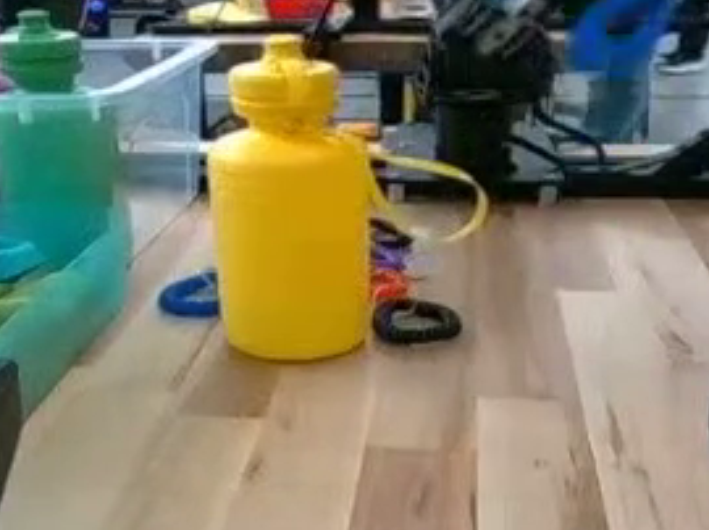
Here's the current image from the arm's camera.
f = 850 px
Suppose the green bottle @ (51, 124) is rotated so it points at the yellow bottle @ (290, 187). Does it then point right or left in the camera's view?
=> Right.
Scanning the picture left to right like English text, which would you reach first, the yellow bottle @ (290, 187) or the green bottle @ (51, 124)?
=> The green bottle.
